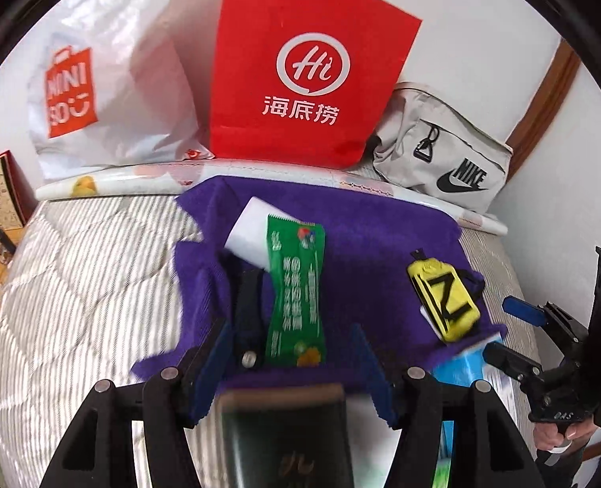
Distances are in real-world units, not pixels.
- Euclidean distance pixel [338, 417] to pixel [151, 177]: 28.7 cm.
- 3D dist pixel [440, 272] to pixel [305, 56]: 30.0 cm.
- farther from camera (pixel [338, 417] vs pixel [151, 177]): Pixel [151, 177].
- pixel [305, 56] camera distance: 21.7 cm.
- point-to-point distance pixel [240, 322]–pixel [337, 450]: 12.7 cm.
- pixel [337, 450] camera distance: 10.6 cm.
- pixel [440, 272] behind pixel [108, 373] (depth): 12.8 cm.
